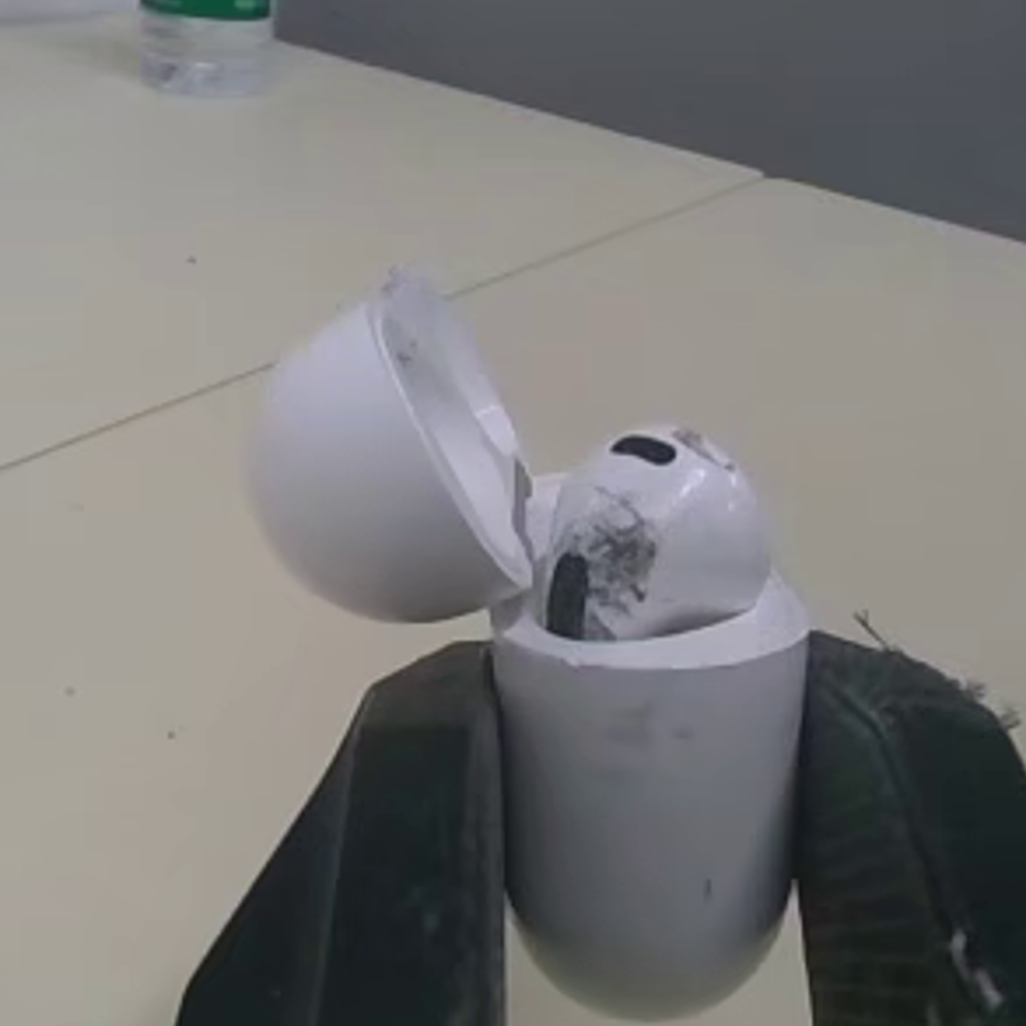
In standard image pixel coordinates, would the check x(the earbud near [660, 551]) < x(the lid) pass?
no
If a vertical crop line were drawn between the lid and the earbud near [660, 551], which side, right or left, should you keep to retain the earbud near [660, 551]?
right
